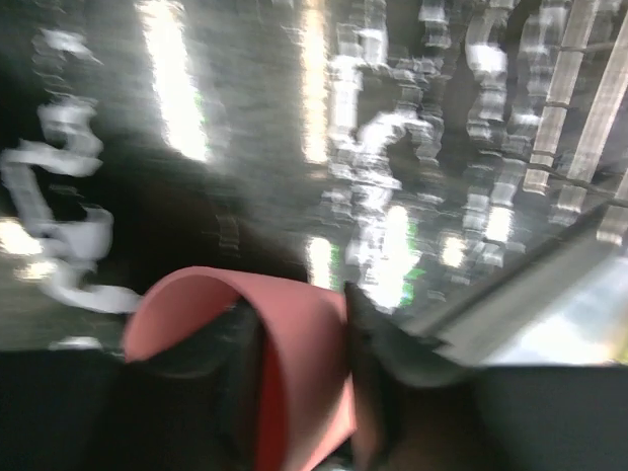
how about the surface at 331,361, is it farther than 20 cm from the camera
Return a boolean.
False

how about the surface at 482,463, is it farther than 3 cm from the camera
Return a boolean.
True

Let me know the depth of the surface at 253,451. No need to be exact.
11 cm.

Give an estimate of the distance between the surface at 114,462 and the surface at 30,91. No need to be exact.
11 cm.

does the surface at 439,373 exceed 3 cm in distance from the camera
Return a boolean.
True

